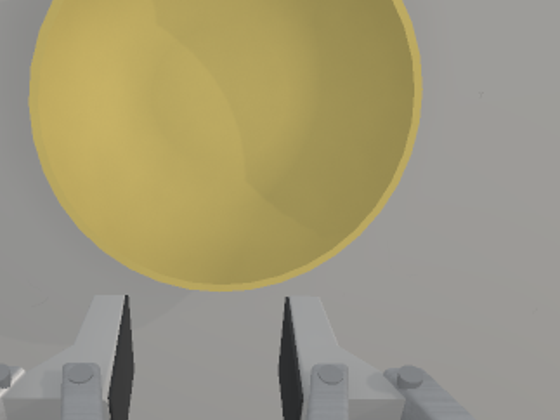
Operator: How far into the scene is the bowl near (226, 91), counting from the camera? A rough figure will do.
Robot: around 26 cm
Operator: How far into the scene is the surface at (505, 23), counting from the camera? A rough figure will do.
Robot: around 28 cm
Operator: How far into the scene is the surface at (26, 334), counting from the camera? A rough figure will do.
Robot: around 28 cm
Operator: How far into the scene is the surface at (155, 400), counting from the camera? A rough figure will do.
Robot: around 30 cm
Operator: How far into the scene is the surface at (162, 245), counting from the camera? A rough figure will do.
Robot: around 25 cm
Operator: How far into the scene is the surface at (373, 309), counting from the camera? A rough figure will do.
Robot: around 31 cm
